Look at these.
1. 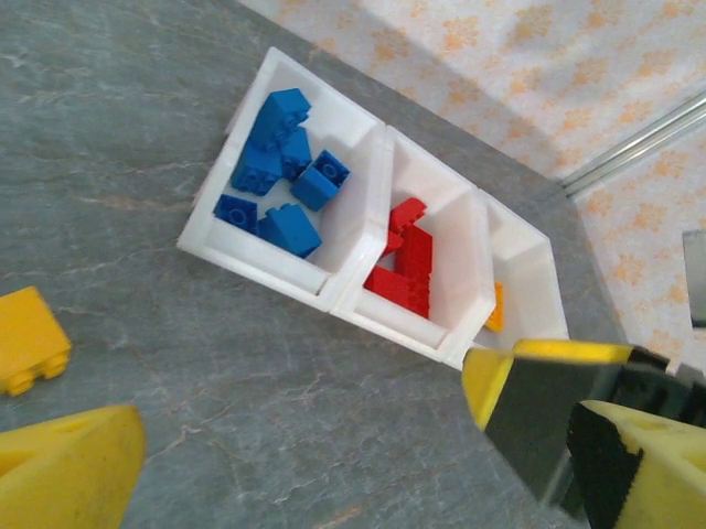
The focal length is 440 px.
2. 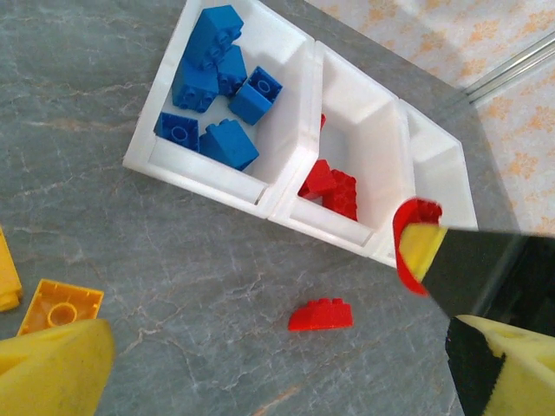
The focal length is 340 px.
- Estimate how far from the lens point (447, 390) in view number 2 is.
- approximately 0.376 meters
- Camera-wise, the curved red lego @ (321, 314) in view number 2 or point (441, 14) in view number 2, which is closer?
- the curved red lego @ (321, 314) in view number 2
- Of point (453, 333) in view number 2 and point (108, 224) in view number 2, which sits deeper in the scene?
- point (108, 224) in view number 2
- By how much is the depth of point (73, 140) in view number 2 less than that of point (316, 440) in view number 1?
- 0.059 meters
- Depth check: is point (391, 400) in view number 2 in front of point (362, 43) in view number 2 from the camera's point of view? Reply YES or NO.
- YES
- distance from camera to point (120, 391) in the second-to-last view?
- approximately 0.253 meters
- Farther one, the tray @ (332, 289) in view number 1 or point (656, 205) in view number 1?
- point (656, 205) in view number 1
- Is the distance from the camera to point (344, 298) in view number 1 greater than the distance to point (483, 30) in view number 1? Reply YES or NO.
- NO
